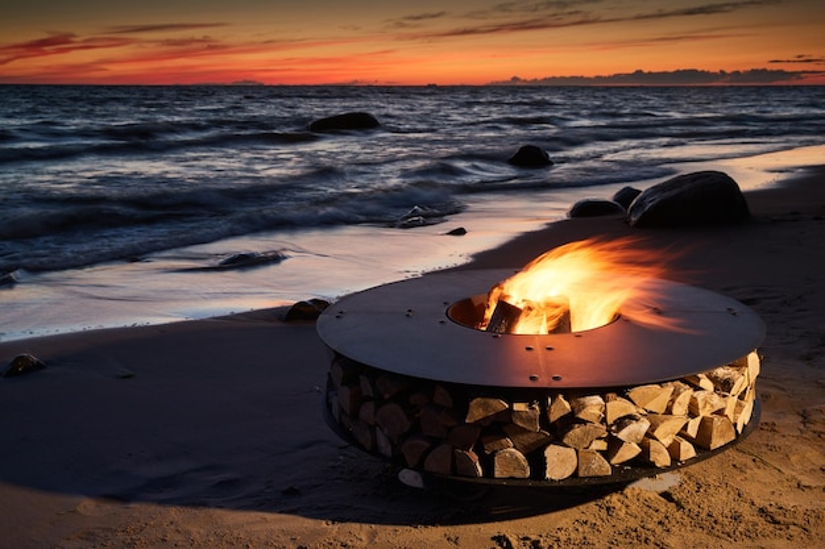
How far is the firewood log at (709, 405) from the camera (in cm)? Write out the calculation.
Edge pixels: (688, 404), (725, 403)
Real span ≈ 17.1 cm
Span in pixels = √((725 - 688)² + (404 - 403)²) = 37 px
Focal length ≈ 800 px
Depth = focal length × real span / span in pixels = 800 × 17.1 / 37 = 369.7 cm
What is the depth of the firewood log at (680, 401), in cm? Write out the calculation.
Edge pixels: (681, 382), (673, 415)
Real span ≈ 15.3 cm
Span in pixels = √((681 - 673)² + (415 - 382)²) = 34 px
Depth = focal length × real span / span in pixels = 800 × 15.3 / 34 = 360.0 cm
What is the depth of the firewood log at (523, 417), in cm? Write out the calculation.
Edge pixels: (510, 414), (540, 414)
Real span ≈ 12.7 cm
Span in pixels = 540 - 510 = 30 px
Depth = focal length × real span / span in pixels = 800 × 12.7 / 30 = 338.7 cm
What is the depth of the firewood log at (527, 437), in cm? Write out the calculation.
Edge pixels: (503, 430), (551, 440)
Real span ≈ 21.1 cm
Span in pixels = √((551 - 503)² + (440 - 430)²) = 49 px
Depth = focal length × real span / span in pixels = 800 × 21.1 / 49 = 344.5 cm
